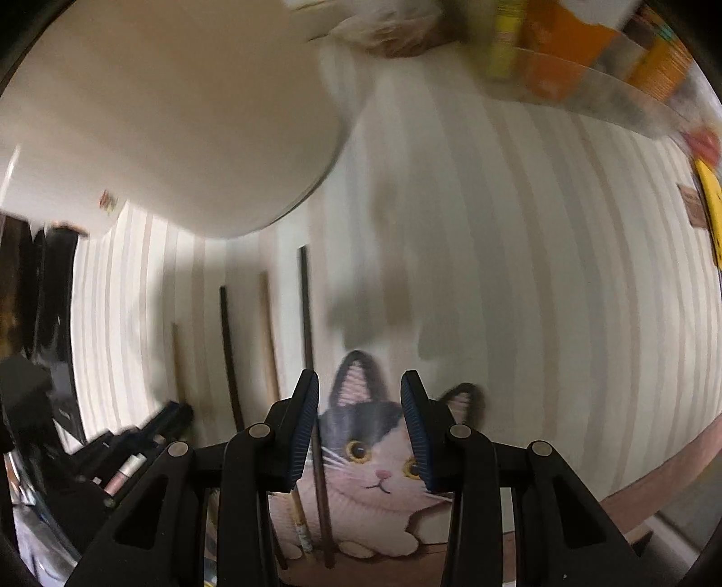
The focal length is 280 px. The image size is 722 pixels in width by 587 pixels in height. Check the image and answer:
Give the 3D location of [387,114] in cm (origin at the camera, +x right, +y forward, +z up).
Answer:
(2.0, 17.2, 14.4)

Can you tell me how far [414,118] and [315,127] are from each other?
0.079 m

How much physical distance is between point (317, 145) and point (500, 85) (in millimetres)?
168

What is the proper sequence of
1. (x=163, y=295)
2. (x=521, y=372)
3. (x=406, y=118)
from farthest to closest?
1. (x=163, y=295)
2. (x=406, y=118)
3. (x=521, y=372)

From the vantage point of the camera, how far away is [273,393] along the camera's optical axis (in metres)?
0.171

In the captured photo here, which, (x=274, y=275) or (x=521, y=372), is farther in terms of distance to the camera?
(x=274, y=275)

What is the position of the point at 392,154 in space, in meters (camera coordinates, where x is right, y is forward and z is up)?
(0.022, 0.169, 0.104)

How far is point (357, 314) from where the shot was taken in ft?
0.541

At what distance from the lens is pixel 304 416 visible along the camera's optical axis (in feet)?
0.288

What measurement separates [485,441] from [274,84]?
0.517ft

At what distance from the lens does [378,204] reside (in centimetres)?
16.8

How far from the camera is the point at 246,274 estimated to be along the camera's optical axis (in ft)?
0.592

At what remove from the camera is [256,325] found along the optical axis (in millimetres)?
176

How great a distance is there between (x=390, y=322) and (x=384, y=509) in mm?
128

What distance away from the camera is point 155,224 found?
205mm

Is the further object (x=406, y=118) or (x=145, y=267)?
(x=145, y=267)

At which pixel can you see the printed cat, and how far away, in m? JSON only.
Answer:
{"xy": [370, 452], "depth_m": 0.157}

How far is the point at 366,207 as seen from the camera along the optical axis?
6.65 inches
